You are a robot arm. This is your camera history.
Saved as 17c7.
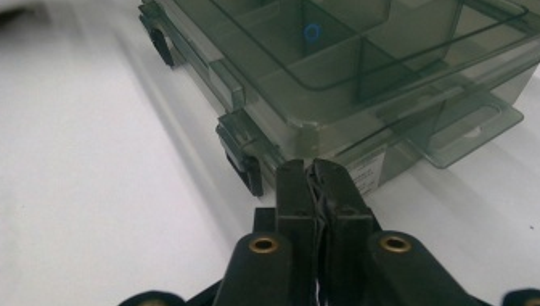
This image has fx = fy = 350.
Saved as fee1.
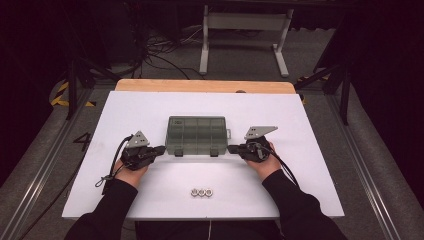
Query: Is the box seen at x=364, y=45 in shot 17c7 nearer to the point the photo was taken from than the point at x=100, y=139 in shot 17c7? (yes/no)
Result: yes
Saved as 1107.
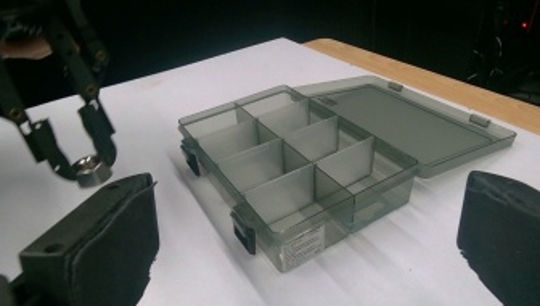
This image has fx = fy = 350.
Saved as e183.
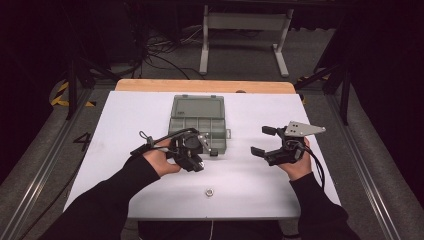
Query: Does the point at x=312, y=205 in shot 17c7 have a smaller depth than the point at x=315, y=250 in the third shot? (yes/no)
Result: yes
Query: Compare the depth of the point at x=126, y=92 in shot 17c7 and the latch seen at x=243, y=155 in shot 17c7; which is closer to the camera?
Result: the latch seen at x=243, y=155 in shot 17c7
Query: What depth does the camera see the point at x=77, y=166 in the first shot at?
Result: 7.2 inches
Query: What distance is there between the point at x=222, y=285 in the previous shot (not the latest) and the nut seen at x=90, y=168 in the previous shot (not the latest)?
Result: 4.5 inches
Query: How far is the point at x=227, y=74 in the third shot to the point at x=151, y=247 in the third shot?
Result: 19.6 inches
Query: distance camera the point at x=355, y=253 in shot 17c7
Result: 2.9 inches
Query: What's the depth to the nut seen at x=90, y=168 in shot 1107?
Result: 8.5 inches
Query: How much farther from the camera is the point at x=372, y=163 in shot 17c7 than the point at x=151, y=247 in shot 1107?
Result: 1.6 inches
